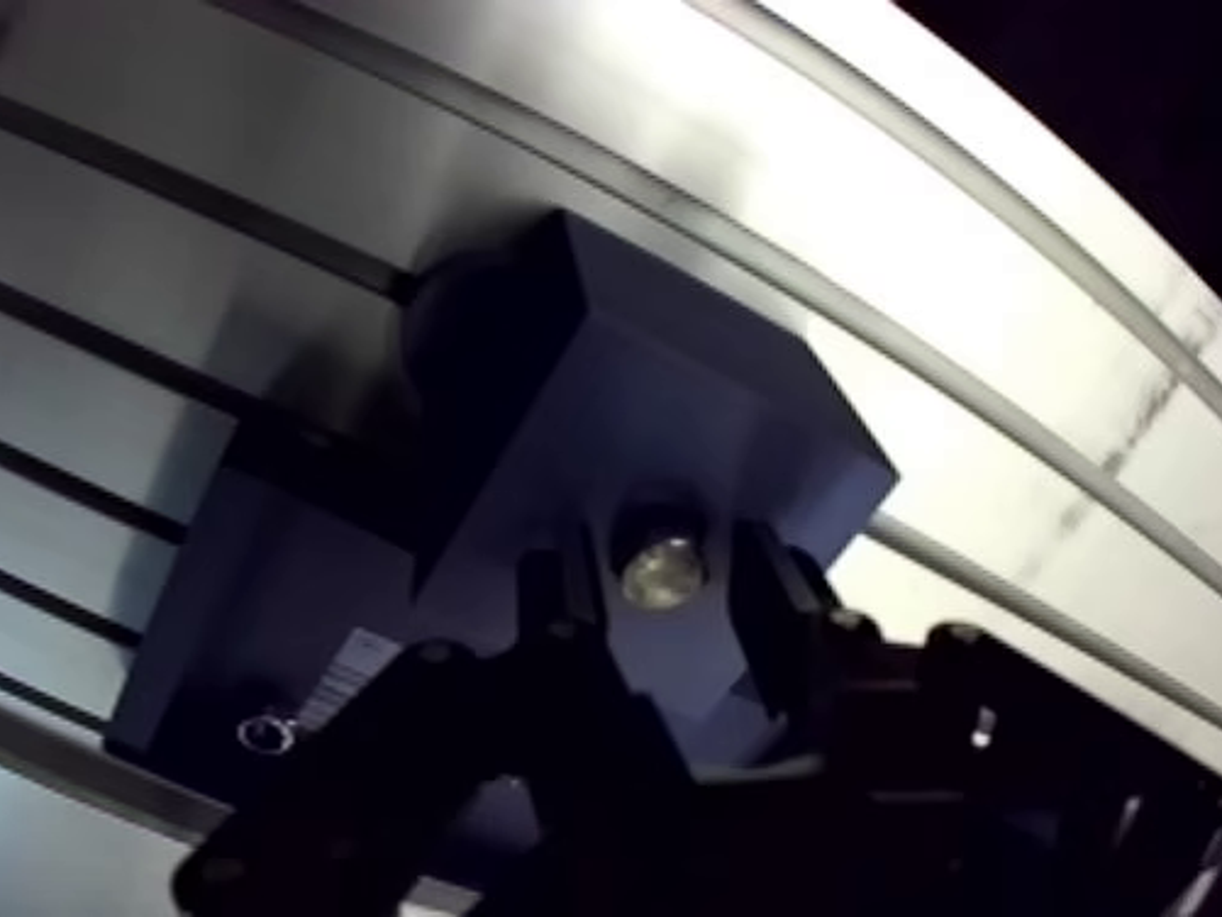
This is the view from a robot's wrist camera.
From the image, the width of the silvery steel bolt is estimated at 16 mm.
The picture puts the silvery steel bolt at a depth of 180 mm.
